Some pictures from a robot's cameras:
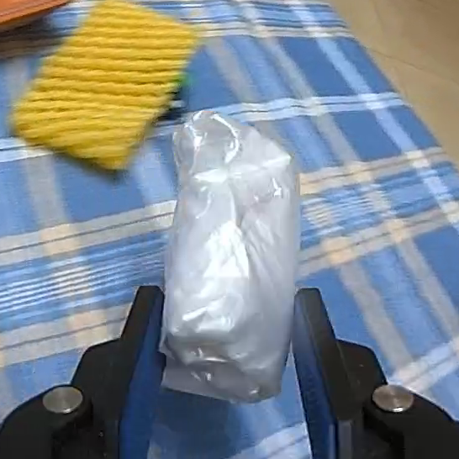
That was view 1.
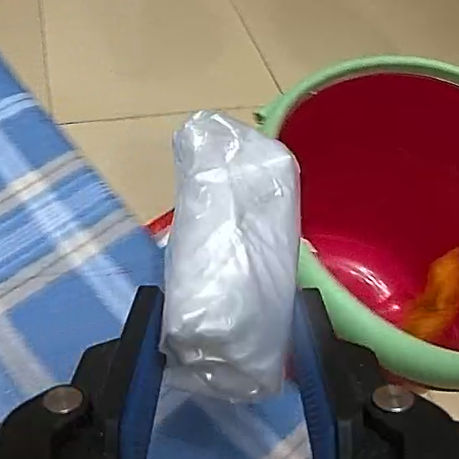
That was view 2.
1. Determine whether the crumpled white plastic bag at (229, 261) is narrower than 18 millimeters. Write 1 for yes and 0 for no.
0
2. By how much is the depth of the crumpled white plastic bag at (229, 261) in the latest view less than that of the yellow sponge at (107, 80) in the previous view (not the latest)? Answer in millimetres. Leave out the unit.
106
